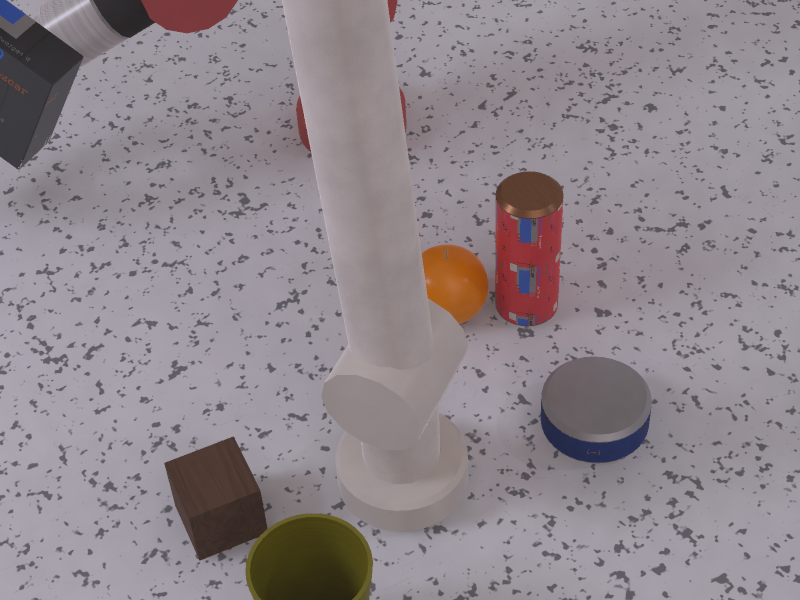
Work out how far the cube at pixel (216, 497) is from the can at pixel (595, 409). 1.0 feet
What's the depth to the can at pixel (595, 409)? 3.9 feet
Is the cube at pixel (216, 497) nearer to the point the photo was taken from than the spot at (32, 187)? True or false? True
Quick one: depth of the spot at (750, 128)? 4.7 feet
Tell me the distance between the camera and the spot at (239, 320). 4.3 feet
